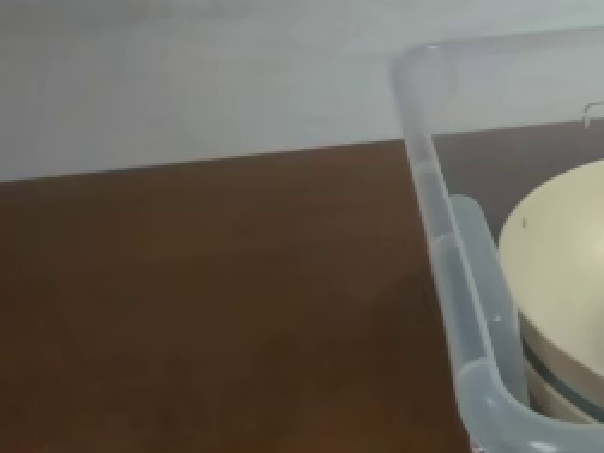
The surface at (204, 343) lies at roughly 16.7 inches from the camera.
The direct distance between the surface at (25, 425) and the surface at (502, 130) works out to 10.6 inches.
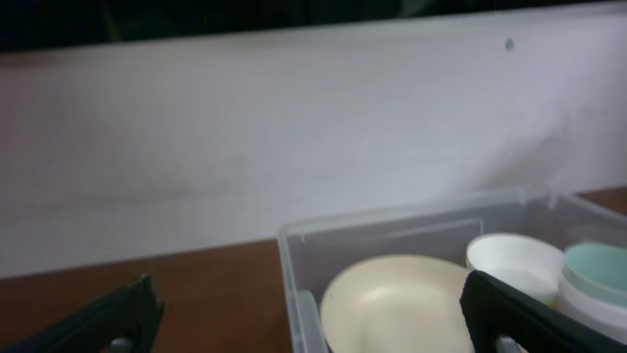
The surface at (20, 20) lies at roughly 19.0 inches from the camera.
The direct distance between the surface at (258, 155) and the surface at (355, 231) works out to 10.2 inches.
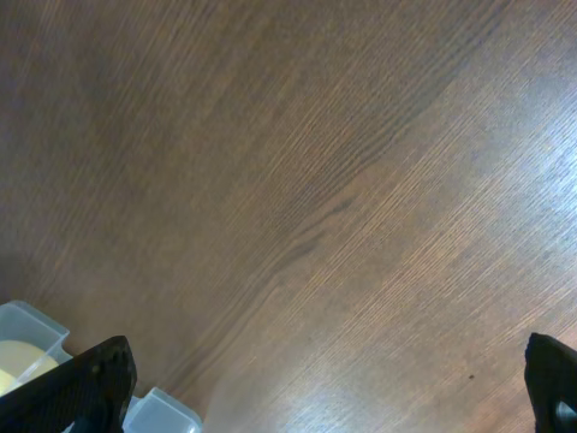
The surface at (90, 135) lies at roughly 13.6 inches from the camera.
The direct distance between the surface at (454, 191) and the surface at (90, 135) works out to 12.1 inches.
